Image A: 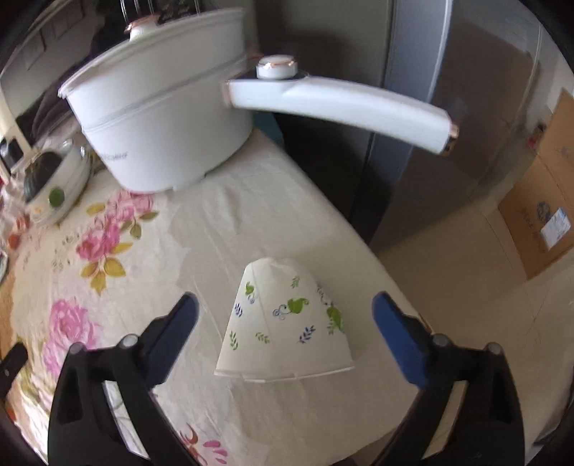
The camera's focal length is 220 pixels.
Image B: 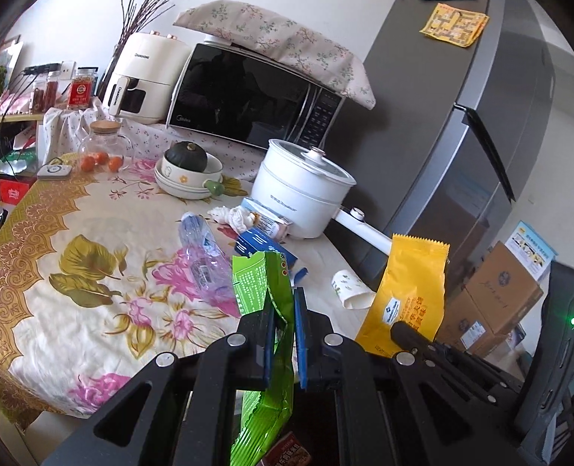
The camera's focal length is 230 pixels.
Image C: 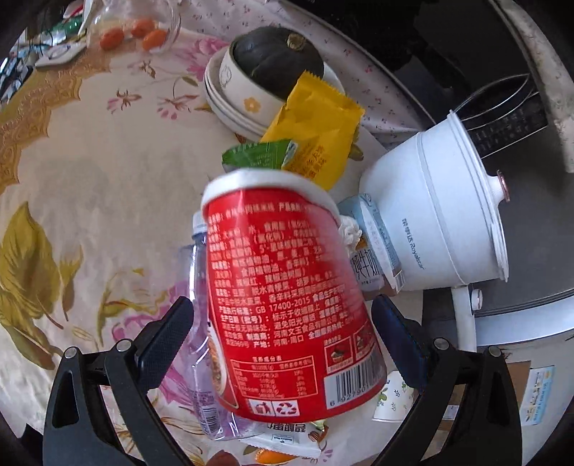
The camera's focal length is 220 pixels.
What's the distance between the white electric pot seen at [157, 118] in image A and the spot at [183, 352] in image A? 19.7 cm
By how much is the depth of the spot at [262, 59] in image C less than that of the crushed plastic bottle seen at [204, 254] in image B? 15.9 cm
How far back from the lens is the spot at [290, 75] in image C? 16.9 cm
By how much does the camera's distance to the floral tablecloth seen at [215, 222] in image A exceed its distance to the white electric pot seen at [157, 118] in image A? 5.7 cm
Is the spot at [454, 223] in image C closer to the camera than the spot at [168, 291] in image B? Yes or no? Yes
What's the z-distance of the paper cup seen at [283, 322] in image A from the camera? 11.9 cm
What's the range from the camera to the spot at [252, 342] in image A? 11.8 cm
